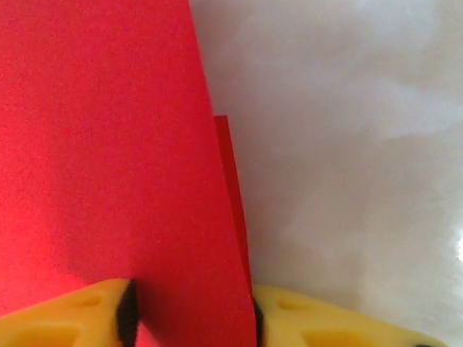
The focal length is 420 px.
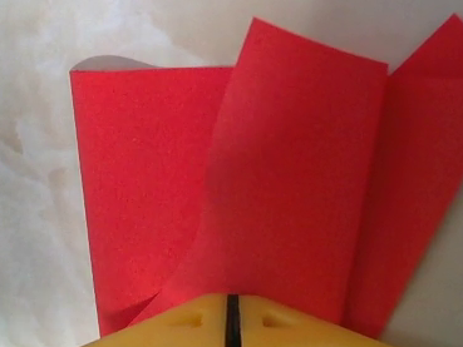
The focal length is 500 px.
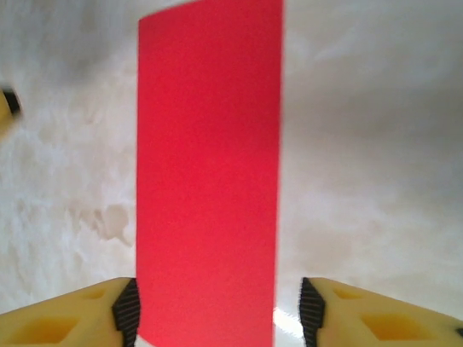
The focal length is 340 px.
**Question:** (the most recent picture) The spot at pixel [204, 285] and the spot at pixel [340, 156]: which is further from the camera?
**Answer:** The spot at pixel [204, 285].

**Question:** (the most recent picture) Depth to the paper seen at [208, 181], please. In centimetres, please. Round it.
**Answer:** 18 cm.

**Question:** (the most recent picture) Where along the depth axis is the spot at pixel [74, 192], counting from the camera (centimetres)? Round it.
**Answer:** 26 cm.

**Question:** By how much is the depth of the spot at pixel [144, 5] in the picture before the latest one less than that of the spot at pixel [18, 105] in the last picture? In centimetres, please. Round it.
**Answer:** 7 cm.

